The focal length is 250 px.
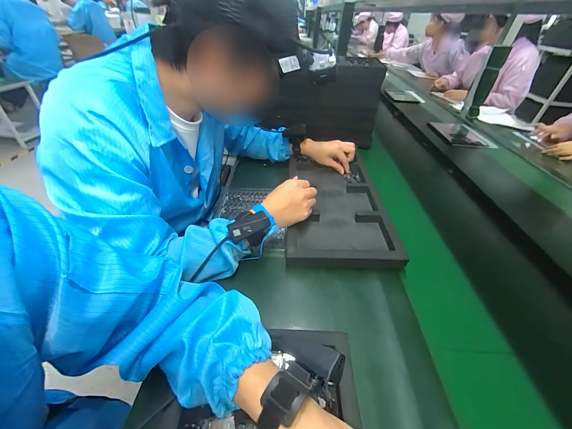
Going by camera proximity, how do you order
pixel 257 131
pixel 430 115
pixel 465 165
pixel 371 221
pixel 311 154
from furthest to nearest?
pixel 430 115
pixel 465 165
pixel 257 131
pixel 311 154
pixel 371 221

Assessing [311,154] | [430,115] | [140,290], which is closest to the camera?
[140,290]

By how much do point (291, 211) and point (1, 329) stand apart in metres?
0.39

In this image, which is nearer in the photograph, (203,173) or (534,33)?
(203,173)

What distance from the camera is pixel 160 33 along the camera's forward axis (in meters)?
0.37

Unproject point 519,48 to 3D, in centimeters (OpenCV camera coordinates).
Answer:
(135.6, -96.3, 143.0)

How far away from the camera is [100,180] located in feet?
1.13

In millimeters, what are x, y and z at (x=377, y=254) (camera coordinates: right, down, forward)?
(169, 73, 456)

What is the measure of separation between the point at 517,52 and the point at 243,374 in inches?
83.94

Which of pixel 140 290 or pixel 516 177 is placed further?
pixel 516 177

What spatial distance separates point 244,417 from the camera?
0.937ft

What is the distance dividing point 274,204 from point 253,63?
24.3 centimetres

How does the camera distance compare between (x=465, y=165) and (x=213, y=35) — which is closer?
(x=213, y=35)

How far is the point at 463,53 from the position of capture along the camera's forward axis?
208.9 cm

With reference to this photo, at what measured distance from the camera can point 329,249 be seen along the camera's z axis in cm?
46.7

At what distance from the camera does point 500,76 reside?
152.0 cm

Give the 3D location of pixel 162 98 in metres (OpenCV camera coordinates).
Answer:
(-0.209, -0.195, 0.415)

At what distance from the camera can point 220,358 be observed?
0.25m

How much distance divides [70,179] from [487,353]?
642 mm

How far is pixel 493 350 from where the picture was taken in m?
0.36

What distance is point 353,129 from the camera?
853 mm

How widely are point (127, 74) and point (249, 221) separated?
30.0cm

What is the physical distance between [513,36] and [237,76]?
1.33 m
